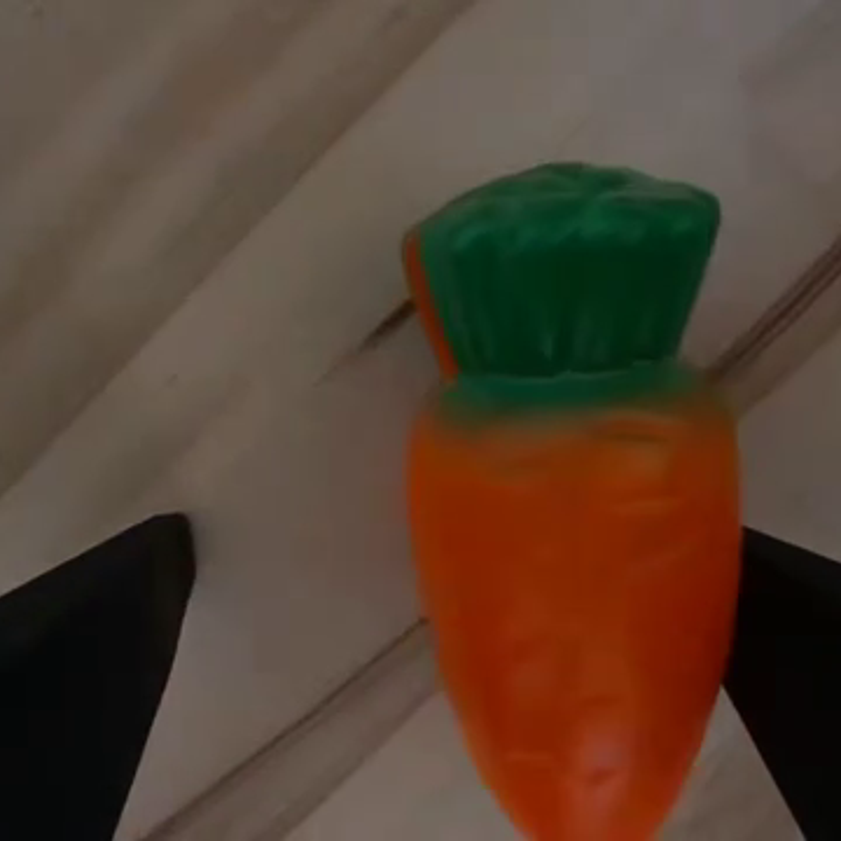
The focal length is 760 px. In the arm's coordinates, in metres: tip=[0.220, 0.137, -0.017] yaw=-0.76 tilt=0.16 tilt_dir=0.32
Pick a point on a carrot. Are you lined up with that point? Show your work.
Carrot: pixel (575, 454)
Going straight down, the gripper lands at: (440, 559)
Error right in the image ~ 0.008 m
Error up in the image ~ 0.024 m
Image right, in the arm's axes = (cos(yaw), sin(yaw)) = (cos(-0.76), sin(-0.76)) = (0.725, -0.689)
Image up, in the arm's axes = (-sin(yaw), cos(yaw)) = (0.689, 0.725)
Move = error right * image right + error up * image up = 0.008 * (0.725, -0.689) + 0.024 * (0.689, 0.725) = (0.022, 0.012) m
Goal = tip + move = (0.220, 0.137) + (0.022, 0.012) = (0.242, 0.149) m
Distance to move = sqrt(0.022**2 + 0.012**2) = 0.025 m
Lined up (within 0.02 m)? 0.025 >= 0.02, so no
